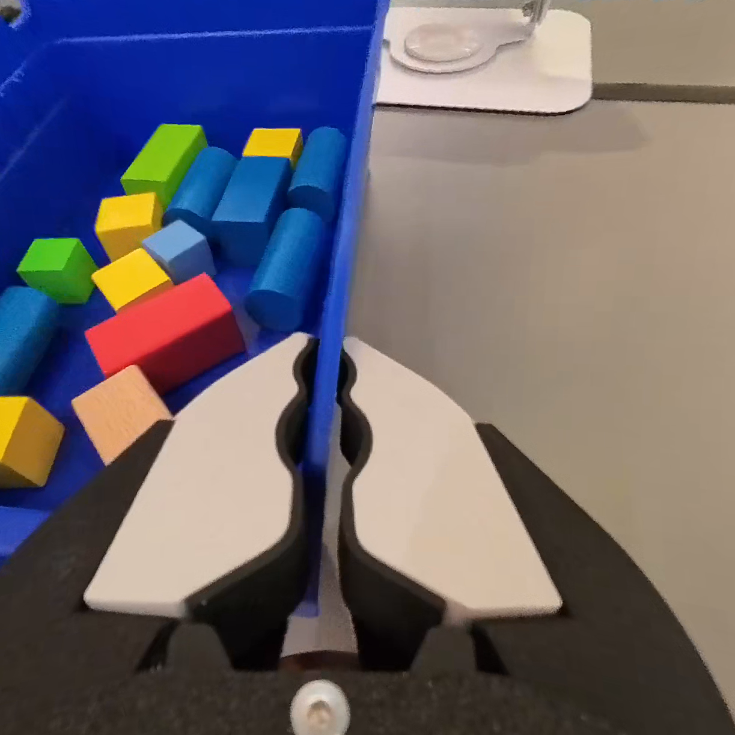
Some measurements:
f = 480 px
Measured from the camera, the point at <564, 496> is 3.2 inches away.
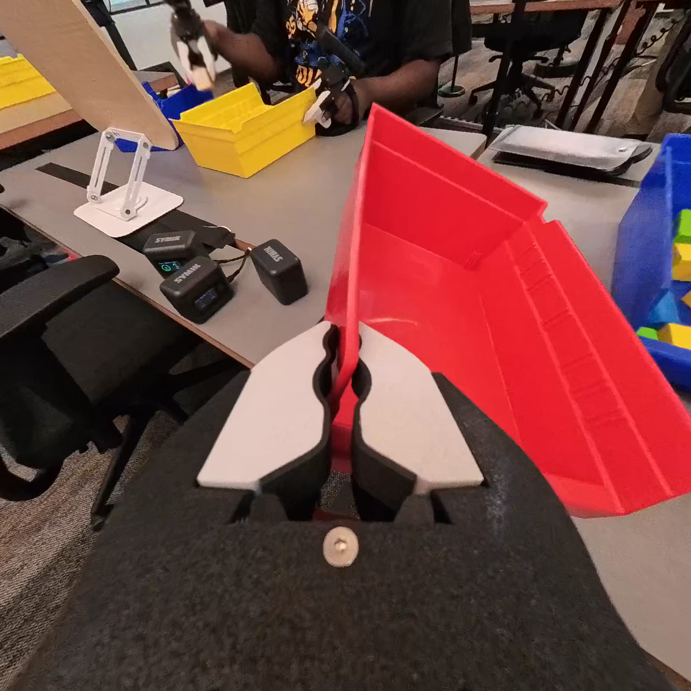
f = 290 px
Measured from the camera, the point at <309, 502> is 8.7 inches away.
